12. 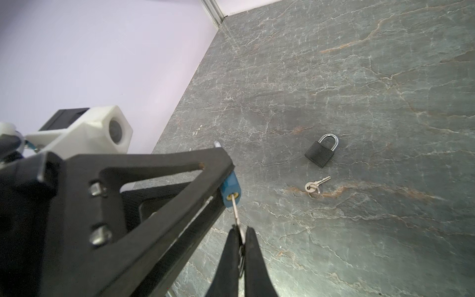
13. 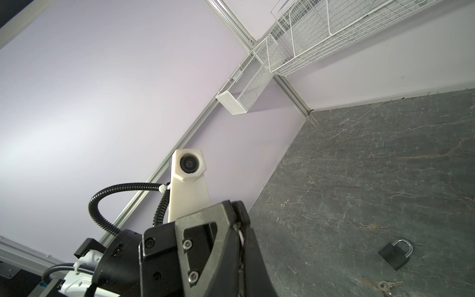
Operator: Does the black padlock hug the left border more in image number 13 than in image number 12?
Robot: no
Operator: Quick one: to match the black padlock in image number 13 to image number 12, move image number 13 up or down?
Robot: up
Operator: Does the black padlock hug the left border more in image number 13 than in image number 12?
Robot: no
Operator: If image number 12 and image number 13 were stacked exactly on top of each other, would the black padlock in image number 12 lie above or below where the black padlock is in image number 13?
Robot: above
